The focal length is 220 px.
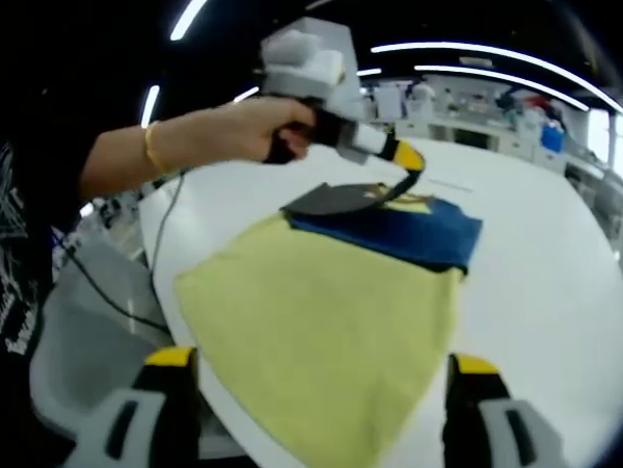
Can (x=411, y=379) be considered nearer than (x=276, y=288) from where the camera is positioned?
Yes

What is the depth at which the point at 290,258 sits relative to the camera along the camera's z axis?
0.306 m

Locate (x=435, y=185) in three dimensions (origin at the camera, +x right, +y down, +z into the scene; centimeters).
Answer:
(28.2, -11.6, 43.6)

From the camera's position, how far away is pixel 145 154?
0.158m

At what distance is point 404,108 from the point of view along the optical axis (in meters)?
2.095

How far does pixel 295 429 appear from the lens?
0.116 meters

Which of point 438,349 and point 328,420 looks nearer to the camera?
point 328,420

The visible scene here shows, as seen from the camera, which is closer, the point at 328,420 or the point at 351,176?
the point at 328,420

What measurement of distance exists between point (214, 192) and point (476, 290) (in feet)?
2.544

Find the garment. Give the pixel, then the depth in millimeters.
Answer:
(330, 315), 209 millimeters

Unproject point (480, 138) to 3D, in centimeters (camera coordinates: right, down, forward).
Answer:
(233.5, -140.4, 218.1)

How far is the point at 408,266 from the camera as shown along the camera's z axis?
0.245m

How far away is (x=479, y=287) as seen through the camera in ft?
0.618

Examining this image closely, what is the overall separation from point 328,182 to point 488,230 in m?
0.389

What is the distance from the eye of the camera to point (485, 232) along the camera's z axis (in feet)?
0.867

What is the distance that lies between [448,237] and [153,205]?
119.9 cm

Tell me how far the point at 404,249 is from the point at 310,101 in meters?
0.209

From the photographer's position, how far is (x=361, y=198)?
1.380ft
